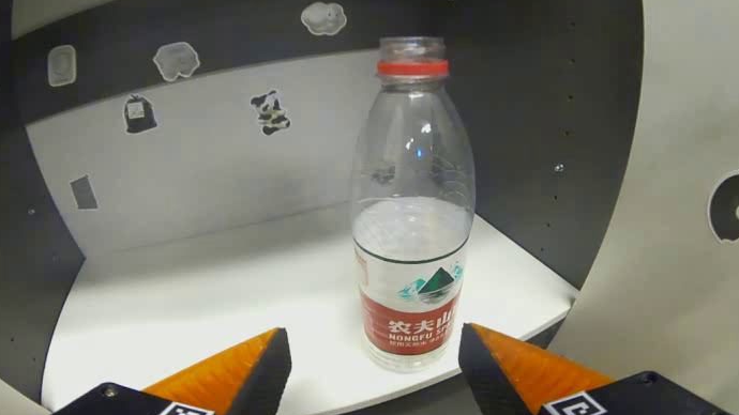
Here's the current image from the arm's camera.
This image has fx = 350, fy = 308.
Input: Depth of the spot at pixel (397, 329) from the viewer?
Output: 17.5 centimetres
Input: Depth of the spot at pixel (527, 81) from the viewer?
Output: 24.4 centimetres
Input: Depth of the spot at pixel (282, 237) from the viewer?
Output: 37.9 centimetres
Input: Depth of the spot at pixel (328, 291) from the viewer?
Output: 29.9 centimetres
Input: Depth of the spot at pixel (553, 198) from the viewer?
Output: 26.5 centimetres
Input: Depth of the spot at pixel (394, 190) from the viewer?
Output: 14.0 centimetres
